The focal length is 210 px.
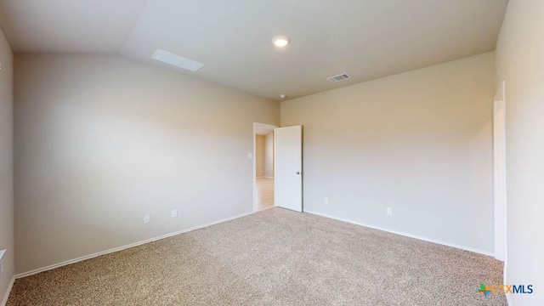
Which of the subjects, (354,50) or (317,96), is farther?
(317,96)

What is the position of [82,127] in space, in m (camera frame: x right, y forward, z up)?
(-2.33, 2.58, 0.31)

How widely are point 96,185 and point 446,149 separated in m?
4.78

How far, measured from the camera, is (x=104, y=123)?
107 inches

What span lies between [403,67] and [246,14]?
2526 millimetres

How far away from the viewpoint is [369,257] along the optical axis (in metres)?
2.64

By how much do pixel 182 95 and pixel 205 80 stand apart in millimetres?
528

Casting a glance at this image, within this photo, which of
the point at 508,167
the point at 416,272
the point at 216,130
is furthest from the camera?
the point at 216,130

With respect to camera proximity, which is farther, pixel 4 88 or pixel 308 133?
pixel 308 133

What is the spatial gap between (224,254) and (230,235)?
0.60 m

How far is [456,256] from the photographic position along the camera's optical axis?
2.66 metres

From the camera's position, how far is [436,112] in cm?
309

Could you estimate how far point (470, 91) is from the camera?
9.25 feet

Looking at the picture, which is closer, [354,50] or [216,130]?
[354,50]

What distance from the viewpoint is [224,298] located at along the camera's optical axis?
1901 mm

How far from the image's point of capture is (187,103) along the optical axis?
3.54m

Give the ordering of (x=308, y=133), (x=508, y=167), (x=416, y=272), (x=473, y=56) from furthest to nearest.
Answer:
(x=308, y=133) > (x=473, y=56) > (x=416, y=272) > (x=508, y=167)

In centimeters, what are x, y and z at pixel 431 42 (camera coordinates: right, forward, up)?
(186, 245, 130)

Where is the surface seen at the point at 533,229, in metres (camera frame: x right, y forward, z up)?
(1.57, 1.26, -0.46)

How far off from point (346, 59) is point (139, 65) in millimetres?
2947

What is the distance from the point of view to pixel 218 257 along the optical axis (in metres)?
2.63

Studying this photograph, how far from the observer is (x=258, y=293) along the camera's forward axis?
197 cm

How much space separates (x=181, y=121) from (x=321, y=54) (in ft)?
7.86
